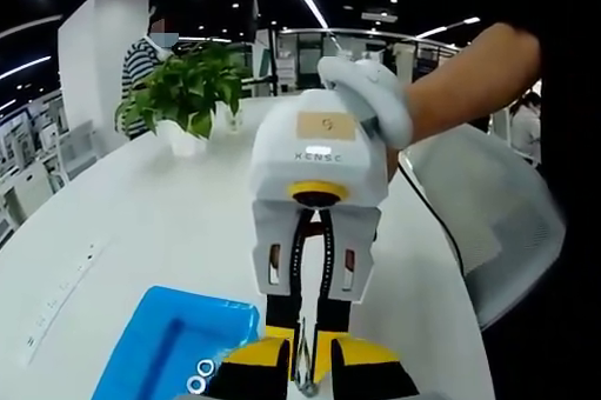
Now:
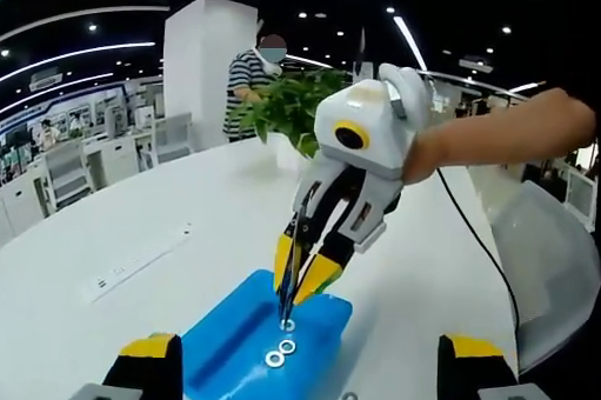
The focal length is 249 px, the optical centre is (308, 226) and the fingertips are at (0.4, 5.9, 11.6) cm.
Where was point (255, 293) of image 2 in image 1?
[157, 314]
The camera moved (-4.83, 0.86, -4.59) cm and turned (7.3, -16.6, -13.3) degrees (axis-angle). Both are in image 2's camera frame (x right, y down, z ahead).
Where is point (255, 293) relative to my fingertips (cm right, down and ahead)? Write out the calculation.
In image 1: (157, 314)
Lens distortion: too large to triangulate
Depth by eye: about 28.5 cm
Right of the camera: about -6.3 cm
Down from the camera: about 8.0 cm
From the fingertips = (right, down, depth) - fingertips = (-6.3, 8.0, 28.5) - (0.4, 5.9, 11.6) = (-6.7, 2.1, 16.9) cm
Would closing now pinch that exact spot? no
